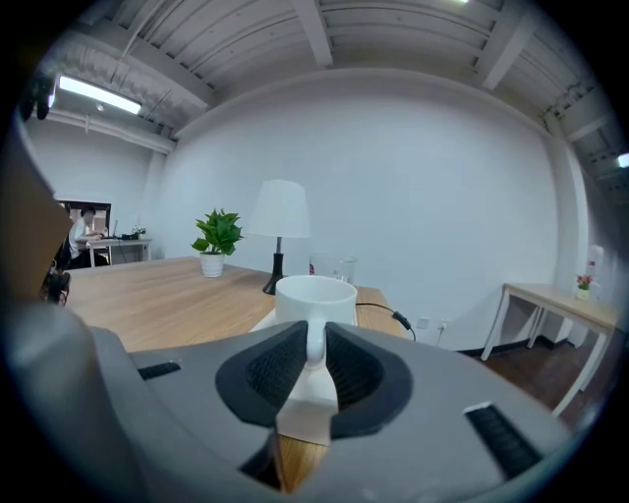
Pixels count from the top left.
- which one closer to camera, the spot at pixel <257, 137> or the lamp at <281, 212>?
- the lamp at <281, 212>
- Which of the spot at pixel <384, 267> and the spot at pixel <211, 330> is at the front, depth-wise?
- the spot at pixel <211, 330>
